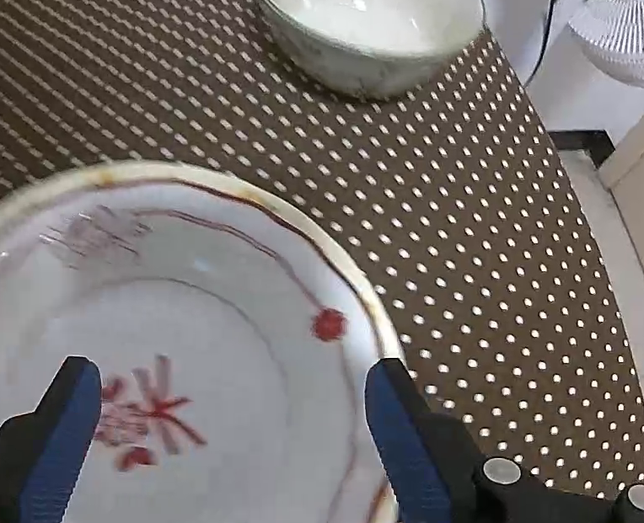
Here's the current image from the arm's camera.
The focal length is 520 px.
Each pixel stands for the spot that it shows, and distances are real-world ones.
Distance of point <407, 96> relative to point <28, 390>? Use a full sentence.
As the crow flies, point <28, 390> to point <407, 96> is 25.9 centimetres.

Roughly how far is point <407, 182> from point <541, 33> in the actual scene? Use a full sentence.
The actual distance between point <407, 182> and point <541, 33> is close to 47.7 centimetres.

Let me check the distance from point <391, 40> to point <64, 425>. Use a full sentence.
The distance from point <391, 40> to point <64, 425> is 27.2 centimetres.

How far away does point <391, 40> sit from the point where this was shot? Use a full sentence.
From the viewpoint of this photo, point <391, 40> is 28.6 centimetres away.

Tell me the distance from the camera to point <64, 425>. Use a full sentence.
Seen from the camera, point <64, 425> lies at a depth of 8.6 centimetres.

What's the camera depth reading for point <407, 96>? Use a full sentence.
The camera is separated from point <407, 96> by 30.4 centimetres.

